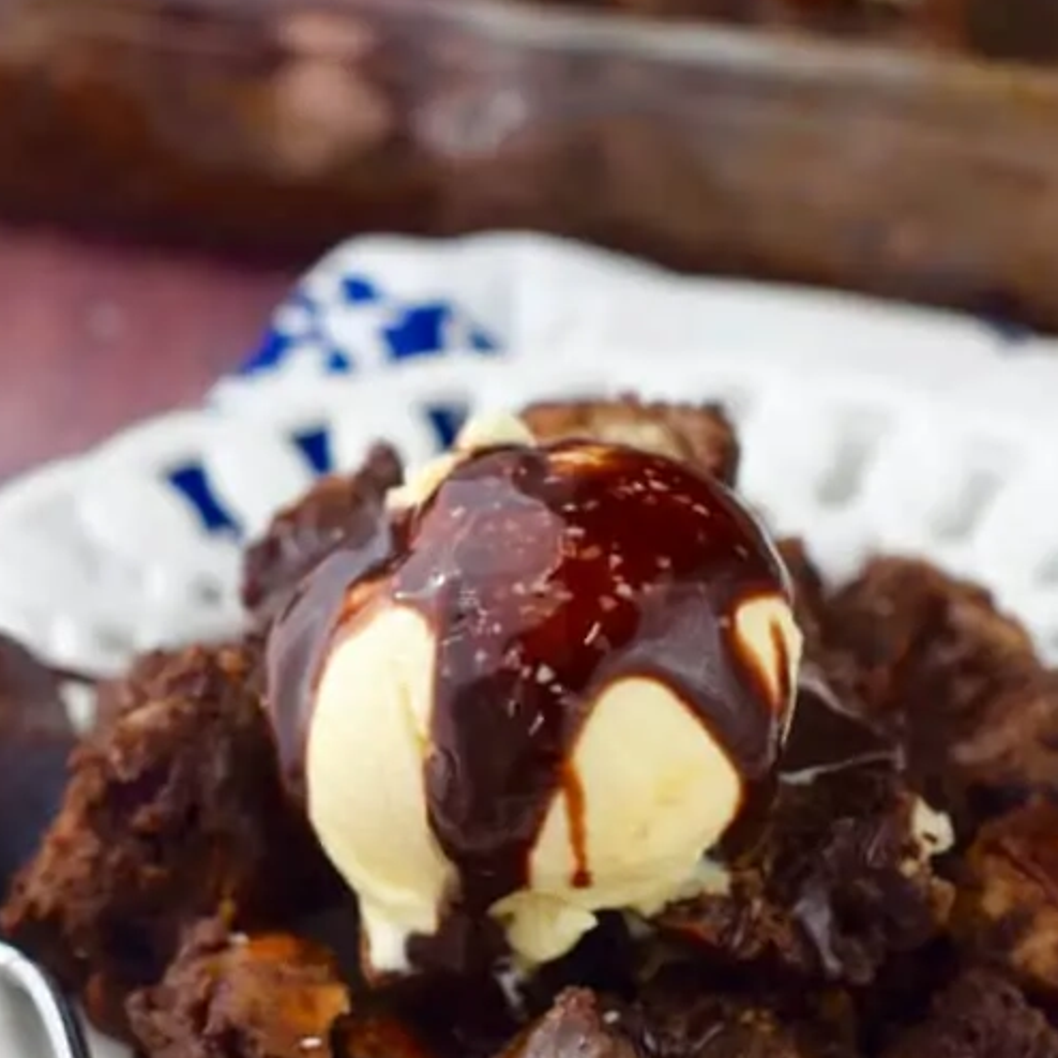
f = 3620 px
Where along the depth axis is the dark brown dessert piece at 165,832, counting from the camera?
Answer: Approximately 0.382 meters.
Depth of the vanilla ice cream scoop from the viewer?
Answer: Approximately 0.360 meters.
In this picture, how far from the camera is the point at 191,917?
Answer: Approximately 0.384 meters.
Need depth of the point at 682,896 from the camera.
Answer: Approximately 0.371 meters.
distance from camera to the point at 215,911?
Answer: Approximately 0.383 meters.
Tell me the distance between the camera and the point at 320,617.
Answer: Approximately 0.380 meters.
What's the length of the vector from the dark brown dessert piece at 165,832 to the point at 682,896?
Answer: Approximately 0.056 meters.
